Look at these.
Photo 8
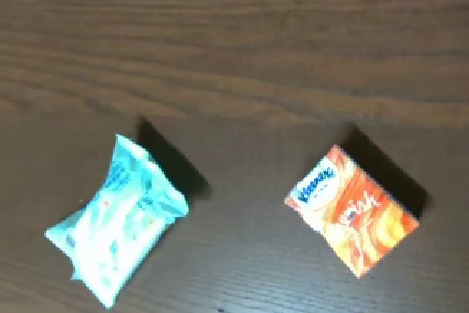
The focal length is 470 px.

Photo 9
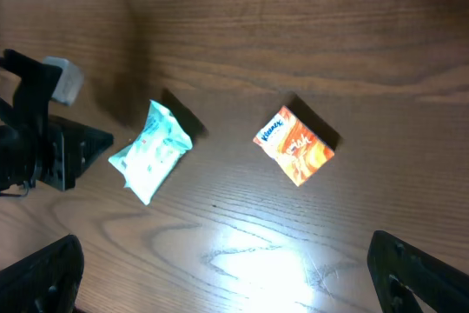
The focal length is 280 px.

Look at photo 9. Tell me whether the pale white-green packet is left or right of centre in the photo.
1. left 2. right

1

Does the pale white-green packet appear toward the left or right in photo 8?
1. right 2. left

2

